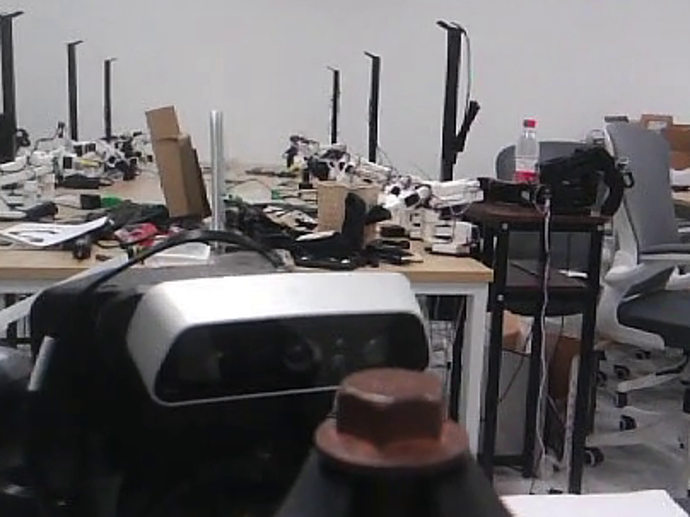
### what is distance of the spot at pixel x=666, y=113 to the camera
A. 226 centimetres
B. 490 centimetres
B

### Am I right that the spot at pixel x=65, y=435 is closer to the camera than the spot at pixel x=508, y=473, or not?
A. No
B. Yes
B

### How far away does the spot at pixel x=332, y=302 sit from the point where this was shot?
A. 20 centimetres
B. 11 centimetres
A

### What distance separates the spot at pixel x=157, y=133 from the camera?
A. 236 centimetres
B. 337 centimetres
A

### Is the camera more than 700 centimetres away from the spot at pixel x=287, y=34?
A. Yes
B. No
B

